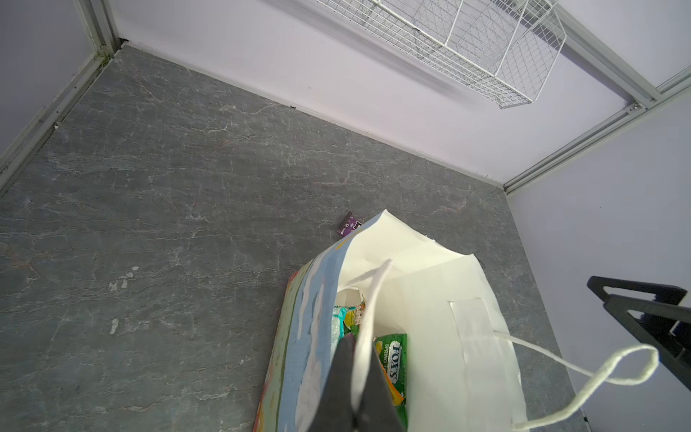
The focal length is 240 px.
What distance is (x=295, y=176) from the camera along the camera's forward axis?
1.665 ft

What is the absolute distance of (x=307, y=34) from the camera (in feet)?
1.662

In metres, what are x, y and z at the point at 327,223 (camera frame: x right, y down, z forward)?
(-0.043, 0.020, 0.491)

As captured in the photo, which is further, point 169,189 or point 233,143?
point 233,143

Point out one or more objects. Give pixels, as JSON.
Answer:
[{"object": "handle", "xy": [370, 299]}]

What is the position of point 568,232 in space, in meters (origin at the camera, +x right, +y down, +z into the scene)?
(0.639, 0.051, 0.704)

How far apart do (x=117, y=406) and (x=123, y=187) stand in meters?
0.270

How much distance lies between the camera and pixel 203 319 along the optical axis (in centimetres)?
33.9

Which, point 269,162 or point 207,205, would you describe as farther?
point 269,162

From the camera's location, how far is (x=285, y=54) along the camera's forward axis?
1.768 feet

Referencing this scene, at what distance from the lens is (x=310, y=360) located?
155mm

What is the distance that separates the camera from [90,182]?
0.352 m

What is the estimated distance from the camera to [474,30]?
1.578 ft

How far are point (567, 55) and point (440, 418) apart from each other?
0.715 m

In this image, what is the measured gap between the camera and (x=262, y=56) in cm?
54.2

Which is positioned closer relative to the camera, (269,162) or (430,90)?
(269,162)

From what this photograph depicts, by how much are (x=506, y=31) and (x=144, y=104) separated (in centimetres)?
70.0

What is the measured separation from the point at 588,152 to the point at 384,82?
64.1 centimetres
